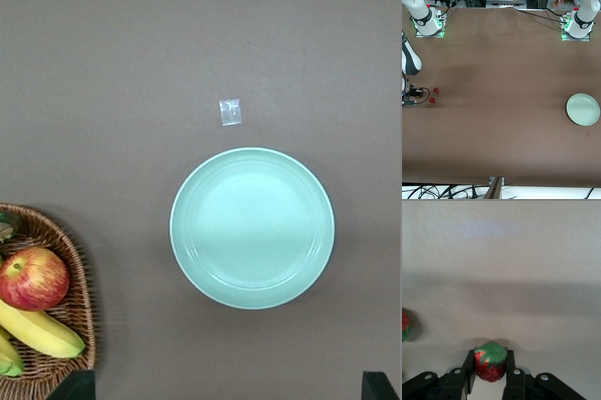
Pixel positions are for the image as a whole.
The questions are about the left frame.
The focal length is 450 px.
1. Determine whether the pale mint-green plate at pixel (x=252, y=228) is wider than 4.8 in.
yes
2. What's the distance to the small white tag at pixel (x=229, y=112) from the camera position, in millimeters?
Its depth is about 549 mm.
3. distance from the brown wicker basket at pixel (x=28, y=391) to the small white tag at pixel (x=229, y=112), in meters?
It's about 0.445 m.
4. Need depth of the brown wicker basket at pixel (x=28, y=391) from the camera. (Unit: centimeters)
Depth: 58.4 cm.
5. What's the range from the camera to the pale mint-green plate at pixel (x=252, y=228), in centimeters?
Approximately 56.1 cm.
